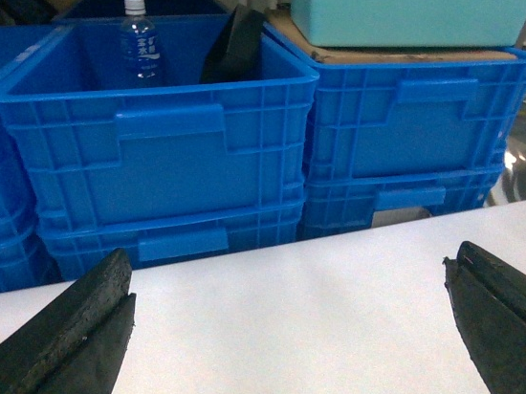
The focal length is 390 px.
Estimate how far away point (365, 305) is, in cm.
41.0
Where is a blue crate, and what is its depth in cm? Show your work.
Location: (123, 156)
Edges: (13, 137), (312, 94)
Size in the image = √((312 - 13)² + (137 - 94)²) = 302 px
True size ≈ 29.6 cm
Depth = focal length × true size / size in the image = 390 × 29.6 / 302 = 38.2 cm
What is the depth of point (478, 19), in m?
0.524
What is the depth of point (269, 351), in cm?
36.2
